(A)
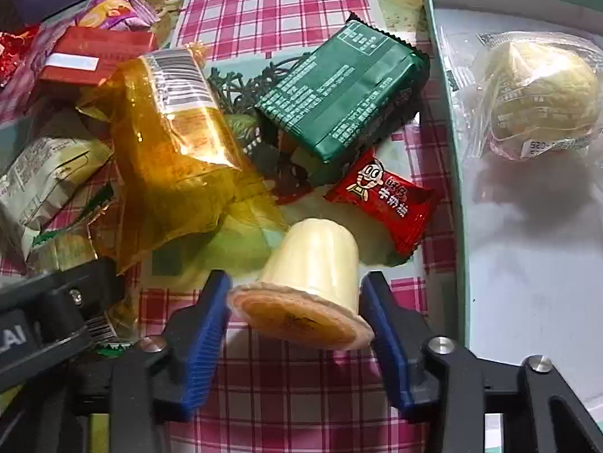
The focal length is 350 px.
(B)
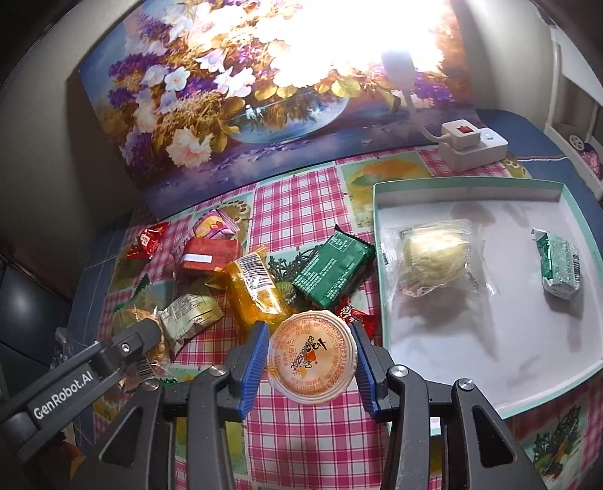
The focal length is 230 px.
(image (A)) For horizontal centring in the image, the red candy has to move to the left.
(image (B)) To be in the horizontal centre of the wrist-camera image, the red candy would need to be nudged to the right.
